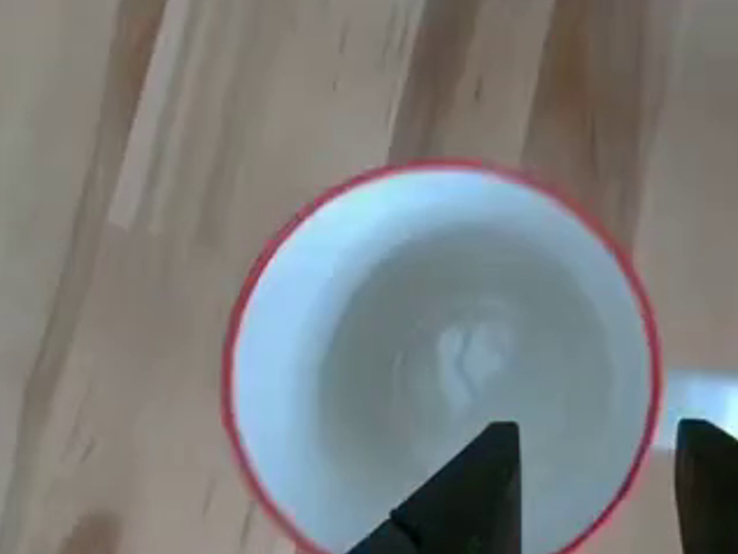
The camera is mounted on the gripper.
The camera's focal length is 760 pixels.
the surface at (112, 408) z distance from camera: 0.27 m
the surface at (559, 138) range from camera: 0.25 m
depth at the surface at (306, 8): 0.28 m
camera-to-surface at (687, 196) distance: 0.24 m
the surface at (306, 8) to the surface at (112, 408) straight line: 0.15 m
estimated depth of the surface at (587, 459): 0.14 m
